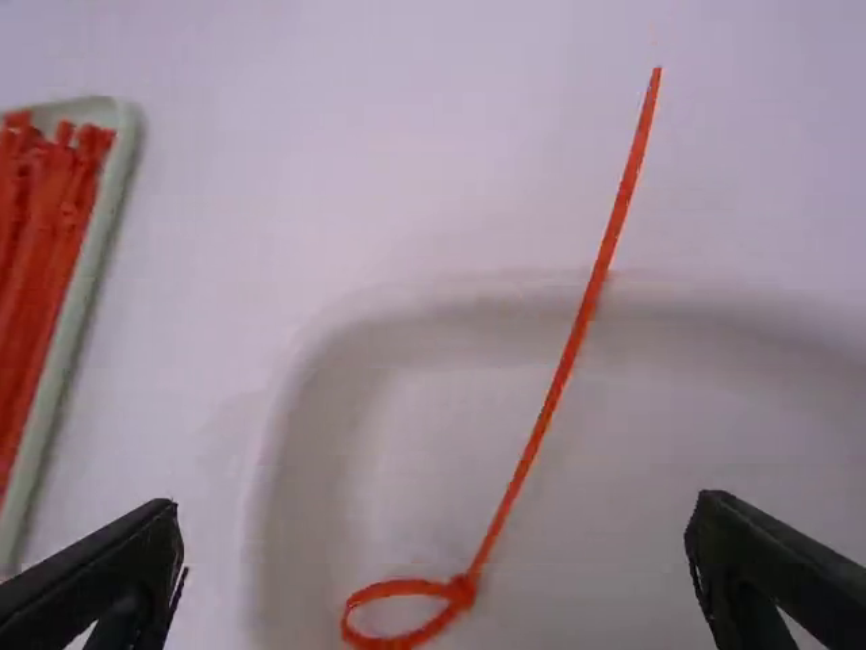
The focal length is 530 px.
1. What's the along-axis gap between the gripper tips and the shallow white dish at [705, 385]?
about 2.9 inches
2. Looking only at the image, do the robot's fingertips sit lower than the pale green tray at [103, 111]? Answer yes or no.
yes
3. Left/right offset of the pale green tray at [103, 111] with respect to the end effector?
left: 7.9 inches
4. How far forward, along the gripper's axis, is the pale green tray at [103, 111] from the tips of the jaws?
about 10.5 inches
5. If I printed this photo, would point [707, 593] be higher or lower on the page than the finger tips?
lower
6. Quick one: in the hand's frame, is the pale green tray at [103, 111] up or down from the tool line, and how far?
up: 2.1 inches
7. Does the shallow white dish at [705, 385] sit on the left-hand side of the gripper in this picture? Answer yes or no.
no
